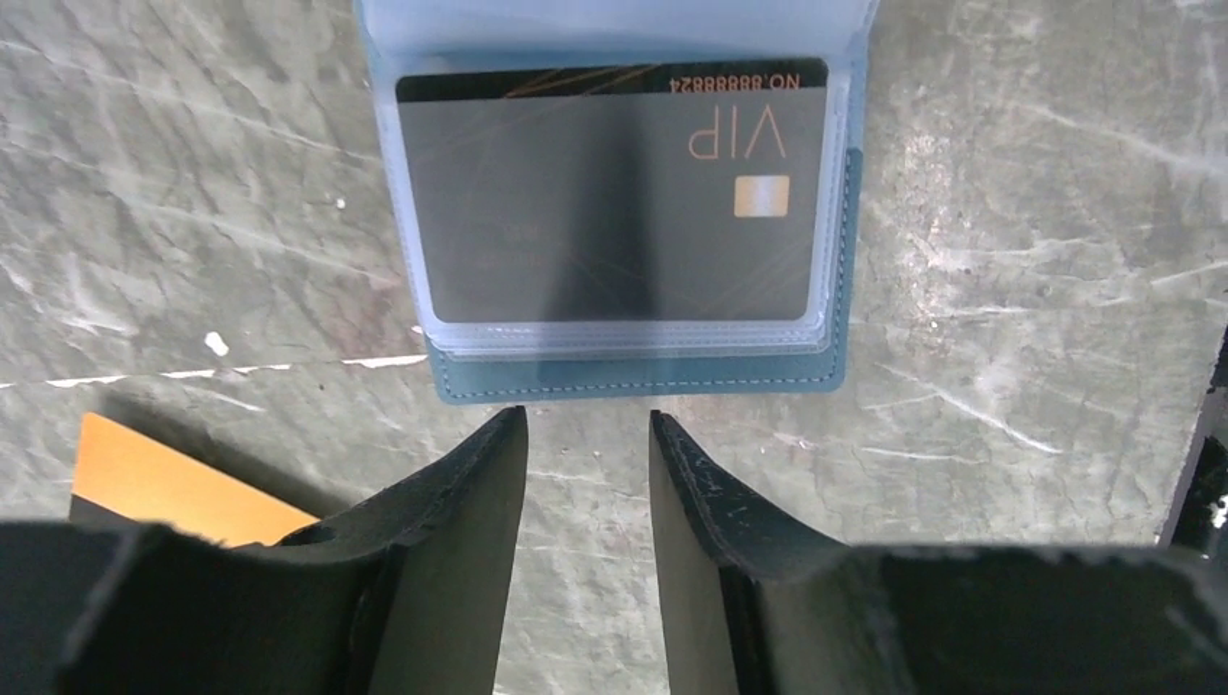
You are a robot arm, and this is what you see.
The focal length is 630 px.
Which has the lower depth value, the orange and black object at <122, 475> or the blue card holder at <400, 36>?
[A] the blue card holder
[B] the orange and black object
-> [A]
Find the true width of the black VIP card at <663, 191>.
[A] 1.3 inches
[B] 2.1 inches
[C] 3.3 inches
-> [B]
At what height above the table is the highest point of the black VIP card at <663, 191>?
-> 0.6 inches
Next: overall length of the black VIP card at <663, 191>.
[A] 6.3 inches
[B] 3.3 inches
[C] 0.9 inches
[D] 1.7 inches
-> [B]
